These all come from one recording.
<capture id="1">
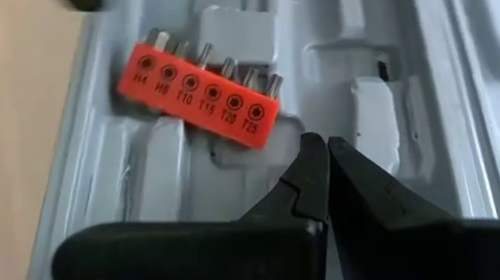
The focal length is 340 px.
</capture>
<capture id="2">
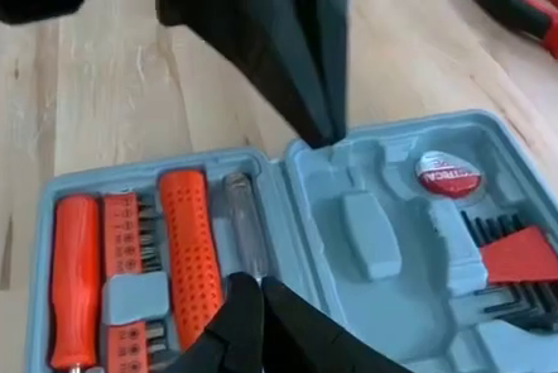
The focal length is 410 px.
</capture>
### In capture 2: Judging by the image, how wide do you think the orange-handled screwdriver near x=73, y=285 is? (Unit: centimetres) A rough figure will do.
2

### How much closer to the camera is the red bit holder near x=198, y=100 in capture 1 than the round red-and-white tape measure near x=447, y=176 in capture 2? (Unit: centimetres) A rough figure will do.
10

